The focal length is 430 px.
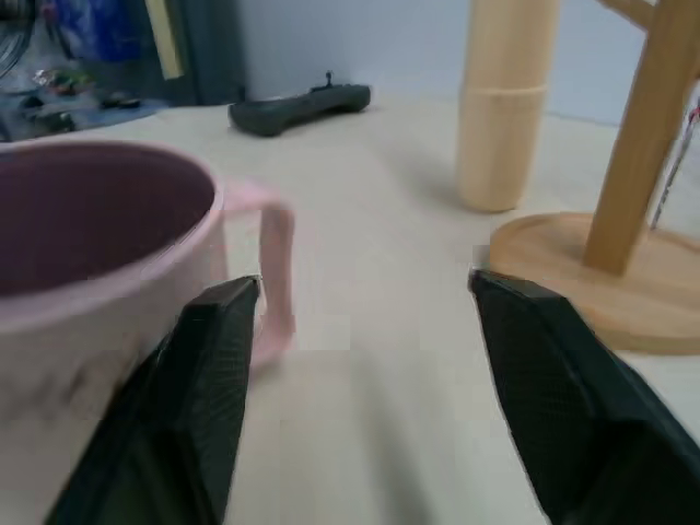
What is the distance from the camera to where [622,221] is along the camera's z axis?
21.7cm

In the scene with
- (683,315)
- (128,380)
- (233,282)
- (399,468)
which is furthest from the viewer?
(683,315)

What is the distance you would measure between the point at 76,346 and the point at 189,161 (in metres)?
0.07

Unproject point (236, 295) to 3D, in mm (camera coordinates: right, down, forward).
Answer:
(-22, 7, 86)

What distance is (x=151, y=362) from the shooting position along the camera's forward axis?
6.7 cm

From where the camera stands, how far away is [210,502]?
0.07 meters

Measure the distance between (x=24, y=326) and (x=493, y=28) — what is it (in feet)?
0.94

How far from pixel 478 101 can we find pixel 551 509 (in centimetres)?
26.9

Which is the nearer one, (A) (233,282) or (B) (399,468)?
(A) (233,282)

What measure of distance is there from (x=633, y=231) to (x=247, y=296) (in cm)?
20.8

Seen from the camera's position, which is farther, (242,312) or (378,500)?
(378,500)

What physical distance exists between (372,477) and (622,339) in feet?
0.44

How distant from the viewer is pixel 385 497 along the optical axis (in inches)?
5.43

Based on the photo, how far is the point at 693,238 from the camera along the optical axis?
25.8cm

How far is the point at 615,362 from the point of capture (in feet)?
0.20

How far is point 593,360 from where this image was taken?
0.06 metres

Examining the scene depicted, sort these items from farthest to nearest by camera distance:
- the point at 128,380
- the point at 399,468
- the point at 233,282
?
the point at 399,468
the point at 233,282
the point at 128,380

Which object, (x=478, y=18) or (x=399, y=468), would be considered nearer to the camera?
(x=399, y=468)

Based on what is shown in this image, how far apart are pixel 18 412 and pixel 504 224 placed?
0.884ft

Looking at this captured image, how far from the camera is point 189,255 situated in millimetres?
97

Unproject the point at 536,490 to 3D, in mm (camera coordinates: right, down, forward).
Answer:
(33, 39, 74)

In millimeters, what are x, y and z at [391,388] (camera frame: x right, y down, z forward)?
(19, 52, 176)

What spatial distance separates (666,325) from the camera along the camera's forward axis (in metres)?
0.20
